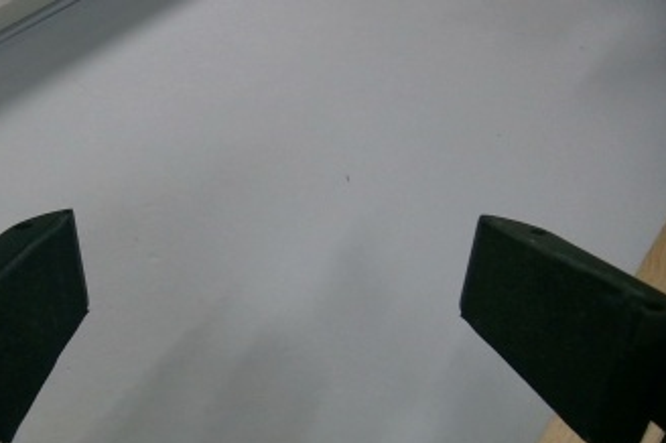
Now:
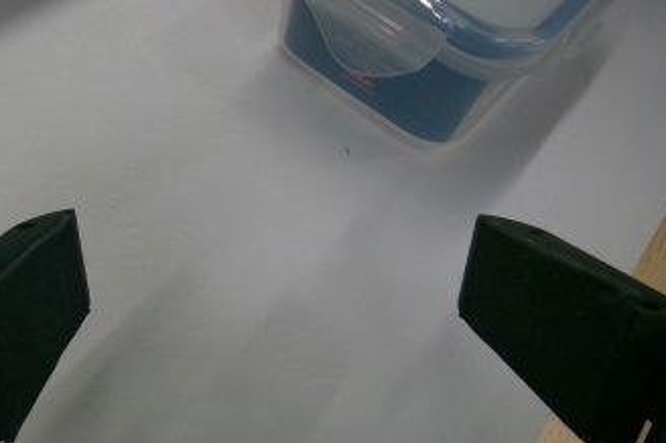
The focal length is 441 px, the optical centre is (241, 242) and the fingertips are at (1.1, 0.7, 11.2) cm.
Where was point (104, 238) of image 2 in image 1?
[128, 267]
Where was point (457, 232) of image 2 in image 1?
[458, 243]
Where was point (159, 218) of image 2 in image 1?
[176, 247]
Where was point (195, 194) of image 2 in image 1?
[209, 224]
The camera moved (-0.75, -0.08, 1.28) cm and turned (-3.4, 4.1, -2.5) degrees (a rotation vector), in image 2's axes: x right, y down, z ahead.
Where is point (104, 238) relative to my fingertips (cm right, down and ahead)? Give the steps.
Same point in image 1: (128, 267)
Lens distortion: small
Without the rotation = (128, 267) rotated by (3.4, -4.1, 2.5) degrees = (93, 235)
Shift in x = 93 - 104 = -11 px
Pixels from centre = 93 - 241 = -148 px
Depth = (focal length * move right - pixels from centre * move ahead) / shift = (441 * (-0.75) - (-148) * 1.28) / (-11) = (-330.75 - (-189.44)) / (-11) = -141.31 / (-11) = 12.8 cm
Right of the camera = (x - centre x) * depth / focal length = (104 - 241) * 12.8 / 441 = -4.0 cm
Down from the camera = (y - centre y) * depth / focal length = (238 - 242) * 12.8 / 441 = -0.1 cm
From the fingertips = (right, down, depth) - fingertips = (-4.0, -0.1, 12.8) - (1.1, 0.7, 11.2) = (-5.1, -0.8, 1.6) cm
Would the fingertips close on that exact spot? no
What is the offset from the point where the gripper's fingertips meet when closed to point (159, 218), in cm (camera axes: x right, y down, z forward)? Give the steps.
Same point in image 1: (176, 247)
Lens distortion: small
Without the rotation = (176, 247) rotated by (3.4, -4.1, 2.5) degrees = (144, 217)
Shift in x = 144 - 159 = -15 px
Pixels from centre = 144 - 241 = -97 px
Depth = (focal length * move right - pixels from centre * move ahead) / shift = (441 * (-0.75) - (-97) * 1.28) / (-15) = (-330.75 - (-124.16)) / (-15) = -206.59 / (-15) = 13.8 cm
Right of the camera = (x - centre x) * depth / focal length = (159 - 241) * 13.8 / 441 = -2.6 cm
Down from the camera = (y - centre y) * depth / focal length = (218 - 242) * 13.8 / 441 = -0.8 cm
From the fingertips = (right, down, depth) - fingertips = (-2.6, -0.8, 13.8) - (1.1, 0.7, 11.2) = (-3.7, -1.5, 2.6) cm
Would the fingertips close on that exact spot? no
